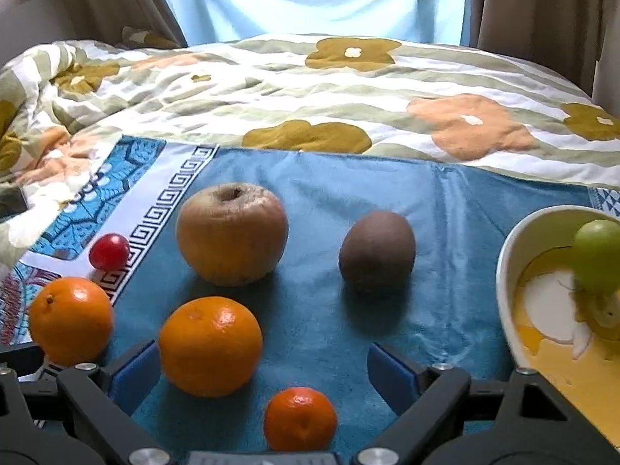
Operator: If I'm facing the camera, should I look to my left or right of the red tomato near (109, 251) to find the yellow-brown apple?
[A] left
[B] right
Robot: A
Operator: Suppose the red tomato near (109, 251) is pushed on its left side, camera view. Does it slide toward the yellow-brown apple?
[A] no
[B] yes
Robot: B
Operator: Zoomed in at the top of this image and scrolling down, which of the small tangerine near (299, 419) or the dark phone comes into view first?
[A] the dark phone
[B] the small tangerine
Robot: A
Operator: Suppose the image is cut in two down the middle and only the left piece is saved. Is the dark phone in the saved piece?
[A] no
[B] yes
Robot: B
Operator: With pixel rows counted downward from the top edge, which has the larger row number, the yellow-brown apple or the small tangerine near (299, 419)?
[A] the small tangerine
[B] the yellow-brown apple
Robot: A
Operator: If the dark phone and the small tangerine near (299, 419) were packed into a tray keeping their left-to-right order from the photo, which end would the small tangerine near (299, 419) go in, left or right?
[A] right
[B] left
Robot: A
